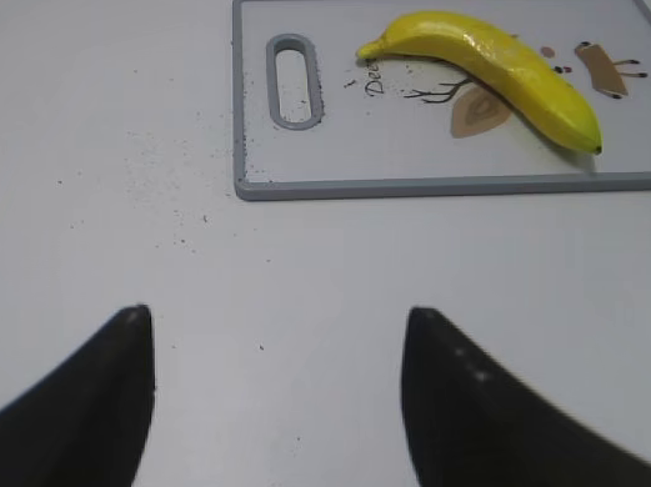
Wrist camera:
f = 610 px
The left/right displacement of the board located at (x=440, y=181) relative to the tool tip is 11 cm to the right.
Measured from the camera, the board located at (x=440, y=181) is 41 cm away.
